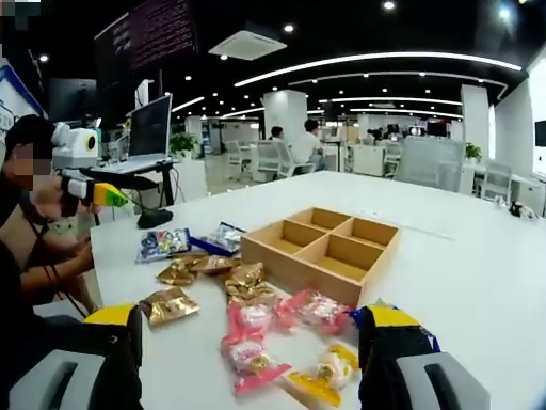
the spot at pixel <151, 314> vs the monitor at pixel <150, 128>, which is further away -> monitor at pixel <150, 128>
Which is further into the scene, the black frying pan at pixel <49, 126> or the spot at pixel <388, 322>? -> Not found
